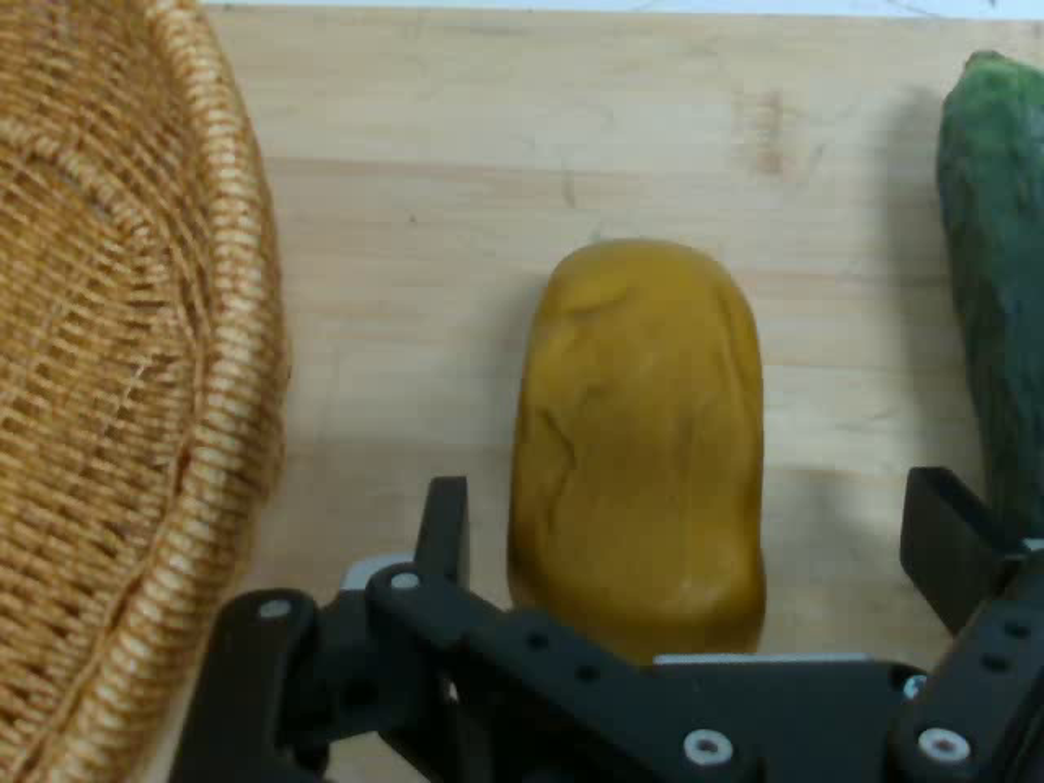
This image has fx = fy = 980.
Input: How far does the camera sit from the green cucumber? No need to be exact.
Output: 20cm
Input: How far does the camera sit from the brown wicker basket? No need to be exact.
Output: 24cm
